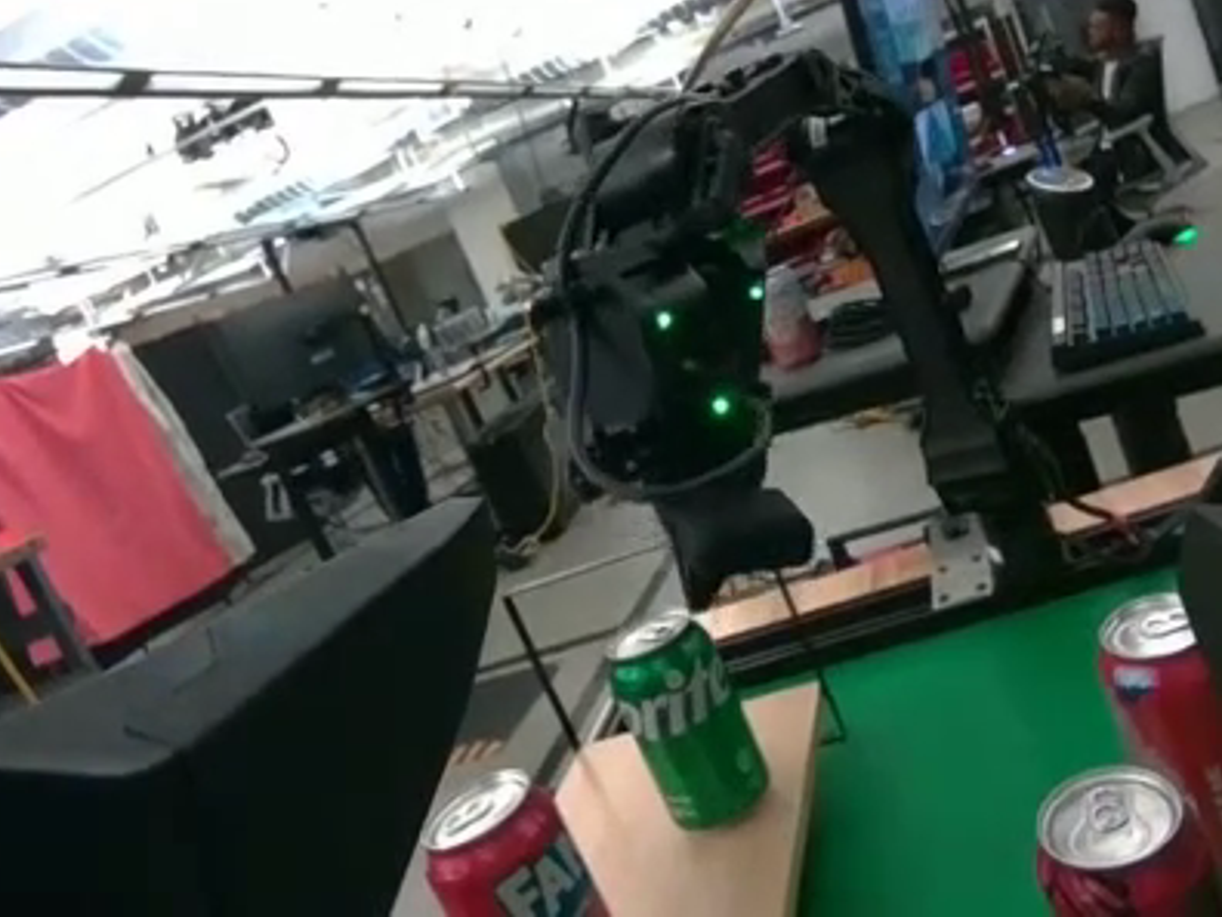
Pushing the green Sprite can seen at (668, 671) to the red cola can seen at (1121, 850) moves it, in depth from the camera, closer
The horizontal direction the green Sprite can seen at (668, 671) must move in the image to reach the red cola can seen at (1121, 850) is right.
